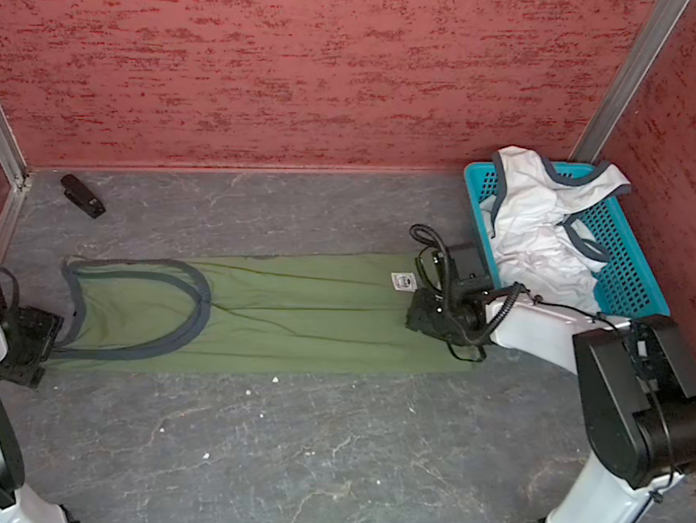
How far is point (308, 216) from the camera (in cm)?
117.5
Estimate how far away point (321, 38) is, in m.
1.021
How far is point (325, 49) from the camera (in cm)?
104.0
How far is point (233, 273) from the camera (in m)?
1.045
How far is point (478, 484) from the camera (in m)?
0.844
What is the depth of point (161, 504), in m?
0.824
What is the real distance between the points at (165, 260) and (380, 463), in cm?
51.2
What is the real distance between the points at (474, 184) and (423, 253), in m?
0.336
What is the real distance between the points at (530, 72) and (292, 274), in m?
0.585
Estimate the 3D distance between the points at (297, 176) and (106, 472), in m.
0.676
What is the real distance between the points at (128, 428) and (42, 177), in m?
0.601
